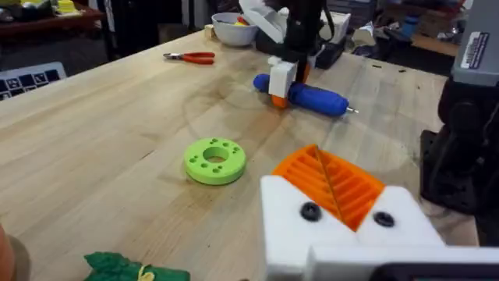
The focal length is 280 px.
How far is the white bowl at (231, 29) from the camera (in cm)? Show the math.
Actual size ≈ 12.5 cm
Edges: (214, 29), (256, 29)
Size in pixels = 256 − 214 = 42 px
Depth = focal length × actual size ÷ size in pixels = 280 × 12.5 ÷ 42 = 83.3 cm
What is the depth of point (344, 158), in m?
0.47
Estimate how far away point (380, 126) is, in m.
0.56
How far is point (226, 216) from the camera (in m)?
0.35
